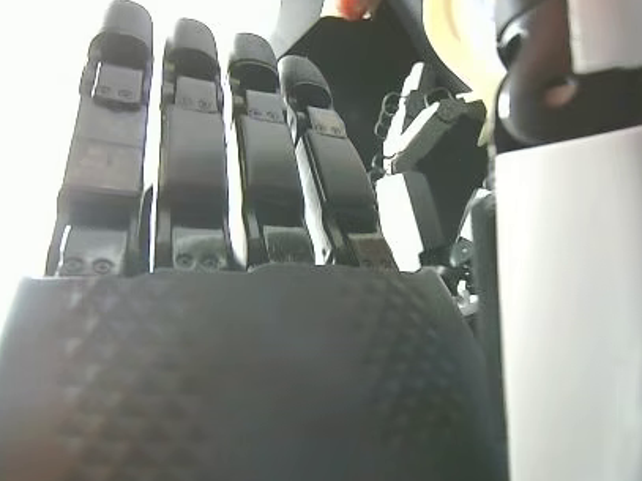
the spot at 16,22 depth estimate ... 434 mm
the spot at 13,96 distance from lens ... 471 mm
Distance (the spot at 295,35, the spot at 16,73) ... 282 mm
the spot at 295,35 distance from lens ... 573 mm
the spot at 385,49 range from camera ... 689 mm
